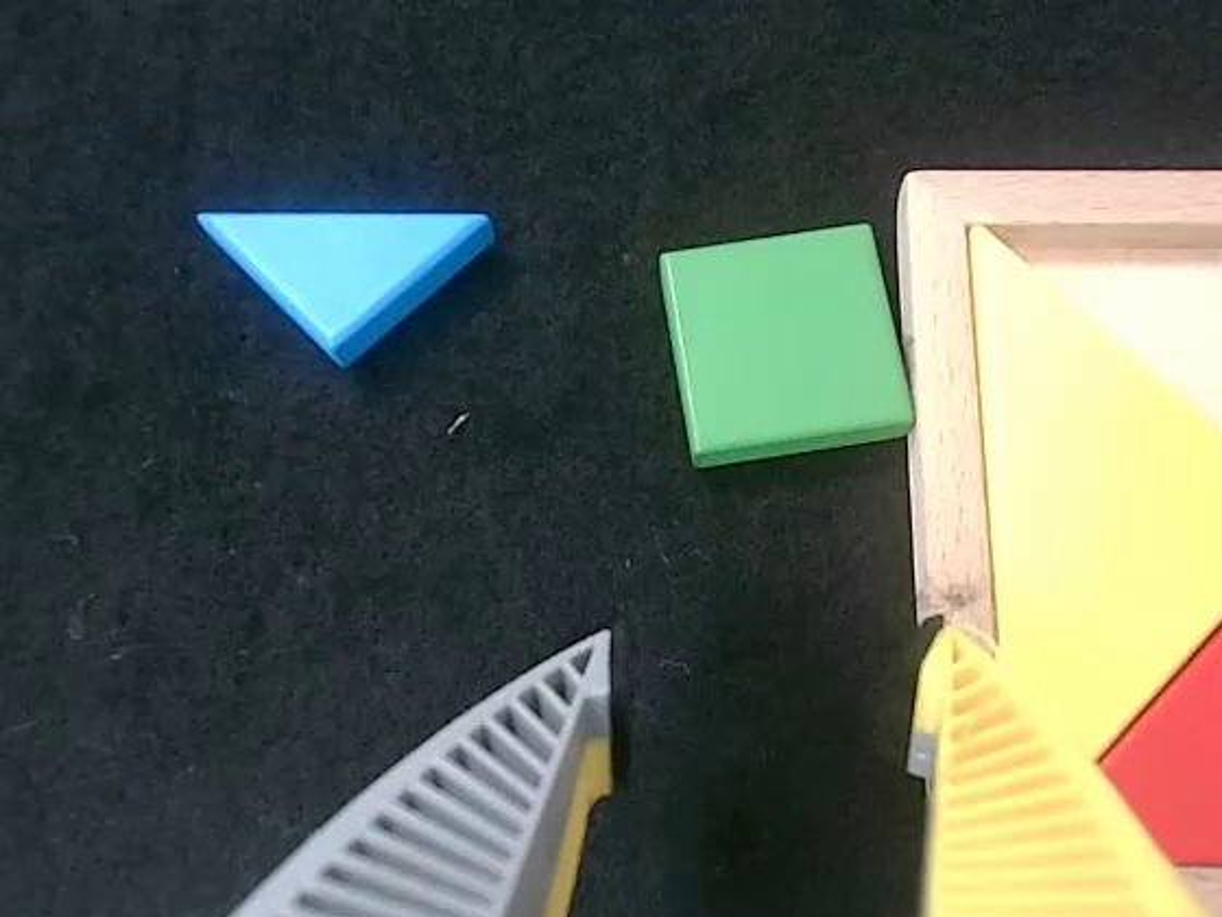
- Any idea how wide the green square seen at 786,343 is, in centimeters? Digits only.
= 3.5
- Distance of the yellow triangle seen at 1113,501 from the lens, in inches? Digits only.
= 6.0
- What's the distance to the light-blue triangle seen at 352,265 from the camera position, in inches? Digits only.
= 6.3
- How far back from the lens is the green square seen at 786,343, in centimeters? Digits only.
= 15.5
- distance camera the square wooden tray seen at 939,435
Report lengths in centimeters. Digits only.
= 15.4
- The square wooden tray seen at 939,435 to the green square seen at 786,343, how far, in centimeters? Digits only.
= 2.8
